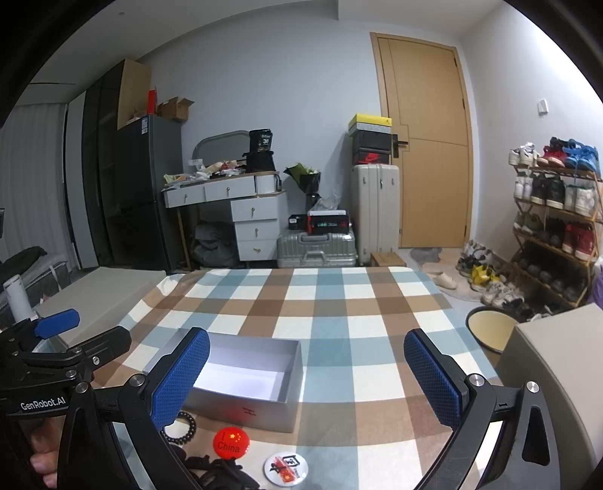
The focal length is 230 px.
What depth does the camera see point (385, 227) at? Roughly 1.47 m.
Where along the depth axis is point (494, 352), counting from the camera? Roughly 0.41 m.
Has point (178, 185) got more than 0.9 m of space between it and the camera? Yes.
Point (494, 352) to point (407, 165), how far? Roughly 1.74 m.
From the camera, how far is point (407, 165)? Roughly 1.80 m.
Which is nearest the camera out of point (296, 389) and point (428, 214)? Point (296, 389).
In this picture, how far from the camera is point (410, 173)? Roughly 1.81 m.
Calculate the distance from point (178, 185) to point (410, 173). Roughly 1.92 m.
